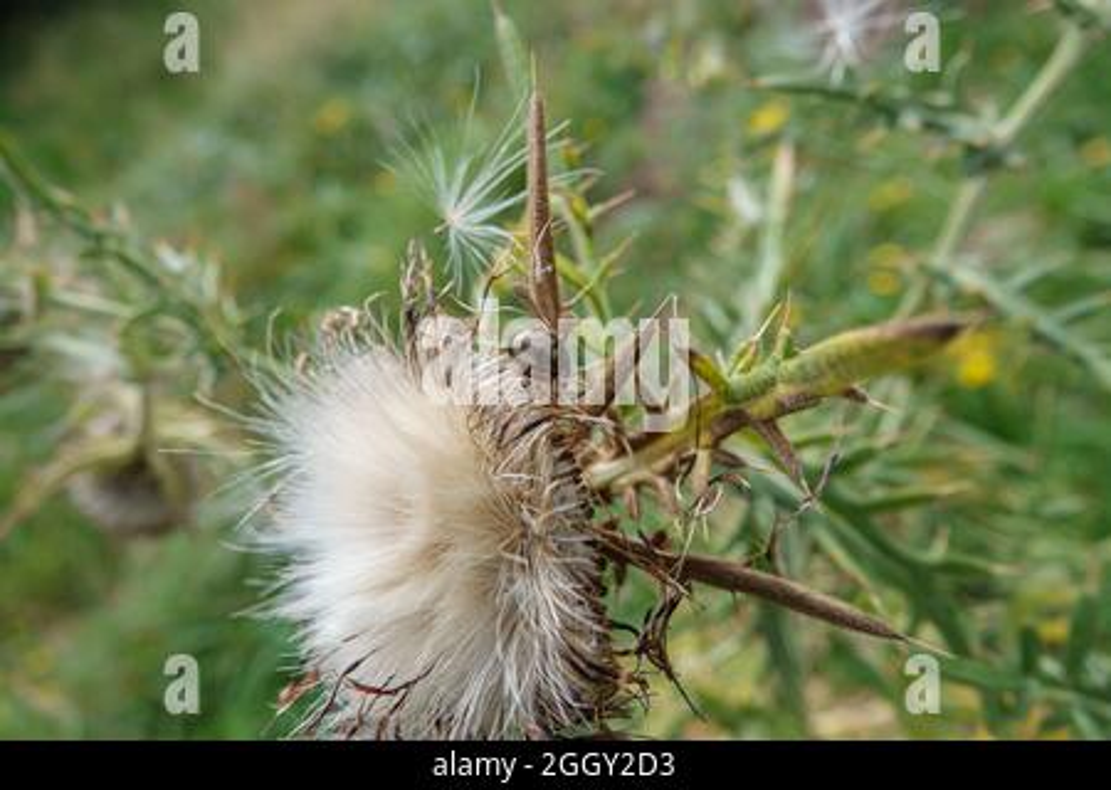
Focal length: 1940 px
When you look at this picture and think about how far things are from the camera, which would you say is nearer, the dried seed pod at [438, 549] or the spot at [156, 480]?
the dried seed pod at [438, 549]
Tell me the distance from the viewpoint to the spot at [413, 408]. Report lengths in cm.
22 cm
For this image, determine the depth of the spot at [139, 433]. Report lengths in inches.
12 in
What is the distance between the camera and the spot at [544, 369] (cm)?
21 cm
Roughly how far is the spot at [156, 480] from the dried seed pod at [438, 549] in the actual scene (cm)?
12 cm
